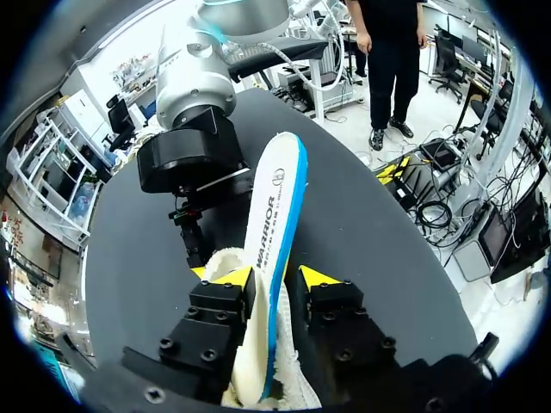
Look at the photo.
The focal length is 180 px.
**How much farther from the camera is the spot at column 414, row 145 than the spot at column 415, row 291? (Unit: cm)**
102.5 cm

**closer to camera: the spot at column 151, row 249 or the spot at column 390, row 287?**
the spot at column 390, row 287

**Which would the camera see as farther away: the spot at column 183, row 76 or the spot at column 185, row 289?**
the spot at column 185, row 289

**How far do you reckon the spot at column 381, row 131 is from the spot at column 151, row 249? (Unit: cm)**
152.0 cm

